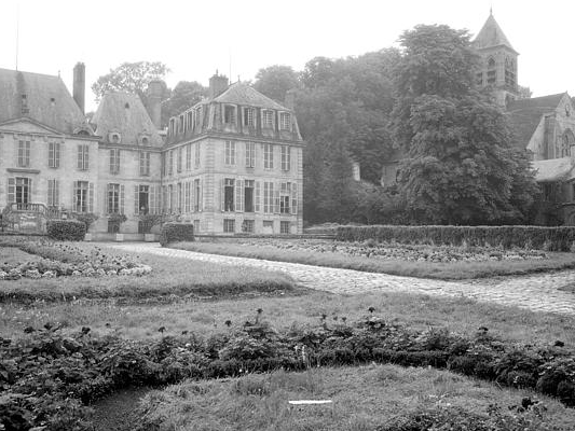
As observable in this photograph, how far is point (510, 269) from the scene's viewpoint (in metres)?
15.8

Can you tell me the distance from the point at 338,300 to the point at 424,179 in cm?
2731

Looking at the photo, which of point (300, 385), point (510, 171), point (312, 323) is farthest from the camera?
point (510, 171)

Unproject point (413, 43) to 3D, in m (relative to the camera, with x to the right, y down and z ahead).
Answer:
(7.92, -10.82, 40.40)

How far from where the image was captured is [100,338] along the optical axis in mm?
6162

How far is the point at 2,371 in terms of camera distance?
5.03 meters

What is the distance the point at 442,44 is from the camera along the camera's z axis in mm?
39591

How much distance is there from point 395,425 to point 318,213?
143ft

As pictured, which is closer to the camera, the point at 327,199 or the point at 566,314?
the point at 566,314

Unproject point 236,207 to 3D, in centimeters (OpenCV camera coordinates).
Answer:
(-337, -54, 4225)

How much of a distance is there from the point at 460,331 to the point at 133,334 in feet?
12.0

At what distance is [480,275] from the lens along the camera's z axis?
49.1 ft

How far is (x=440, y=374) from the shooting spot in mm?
5674

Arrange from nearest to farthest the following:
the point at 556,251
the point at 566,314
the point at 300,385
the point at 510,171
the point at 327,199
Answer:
the point at 300,385 → the point at 566,314 → the point at 556,251 → the point at 510,171 → the point at 327,199

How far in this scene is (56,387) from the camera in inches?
189

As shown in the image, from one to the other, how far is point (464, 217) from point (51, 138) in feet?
86.6

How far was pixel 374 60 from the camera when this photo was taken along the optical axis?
54912 mm

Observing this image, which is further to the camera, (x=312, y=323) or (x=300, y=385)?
(x=312, y=323)

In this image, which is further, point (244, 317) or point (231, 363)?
point (244, 317)

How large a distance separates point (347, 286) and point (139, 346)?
7193mm

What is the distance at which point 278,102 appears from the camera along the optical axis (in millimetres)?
49795

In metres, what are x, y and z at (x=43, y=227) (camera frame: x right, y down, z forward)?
(-13.07, 0.67, 33.59)

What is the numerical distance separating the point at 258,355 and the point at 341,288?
255 inches
